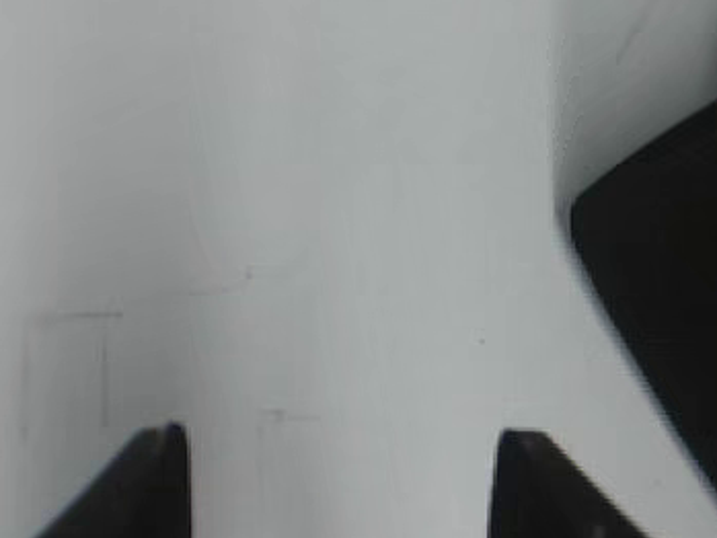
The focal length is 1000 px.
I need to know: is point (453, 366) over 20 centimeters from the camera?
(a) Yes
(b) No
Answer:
a
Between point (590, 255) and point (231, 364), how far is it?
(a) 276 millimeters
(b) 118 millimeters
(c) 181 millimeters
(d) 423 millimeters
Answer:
b
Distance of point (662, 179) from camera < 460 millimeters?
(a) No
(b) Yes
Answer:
b
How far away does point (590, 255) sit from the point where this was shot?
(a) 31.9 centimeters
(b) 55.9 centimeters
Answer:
a
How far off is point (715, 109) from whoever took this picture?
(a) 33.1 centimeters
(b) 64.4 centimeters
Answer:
a
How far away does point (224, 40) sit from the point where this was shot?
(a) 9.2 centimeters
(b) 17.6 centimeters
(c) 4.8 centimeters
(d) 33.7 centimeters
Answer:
d
